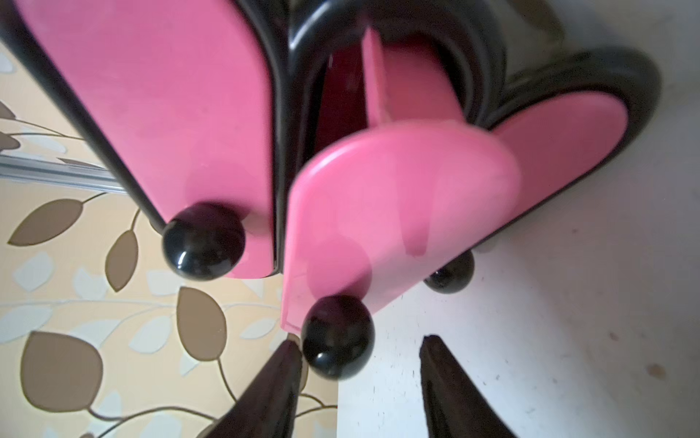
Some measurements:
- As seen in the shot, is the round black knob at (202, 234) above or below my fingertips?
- above
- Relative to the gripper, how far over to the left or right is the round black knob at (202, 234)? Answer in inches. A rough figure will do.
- 2 in left
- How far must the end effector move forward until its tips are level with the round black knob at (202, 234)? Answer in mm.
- 15 mm
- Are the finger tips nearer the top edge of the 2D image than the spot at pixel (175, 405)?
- yes
